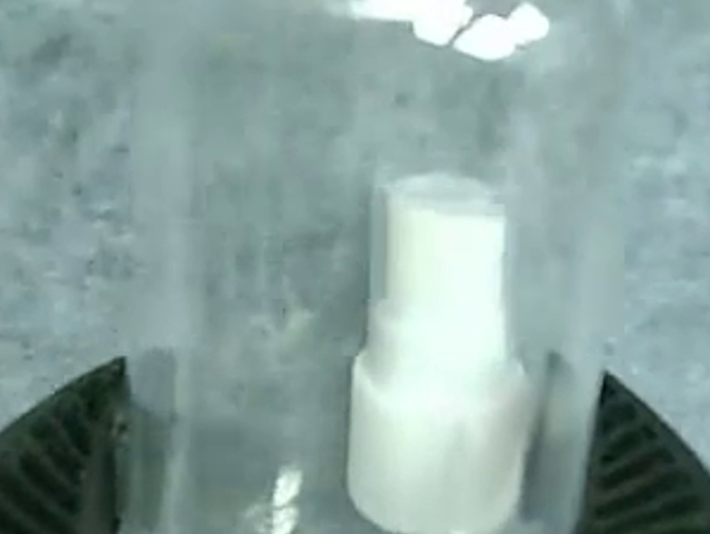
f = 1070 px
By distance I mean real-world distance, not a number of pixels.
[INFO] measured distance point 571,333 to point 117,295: 6cm.
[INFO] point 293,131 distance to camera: 12cm.
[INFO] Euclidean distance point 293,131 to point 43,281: 4cm.
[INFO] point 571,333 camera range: 14cm.
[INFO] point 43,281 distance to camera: 13cm.
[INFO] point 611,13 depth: 12cm.
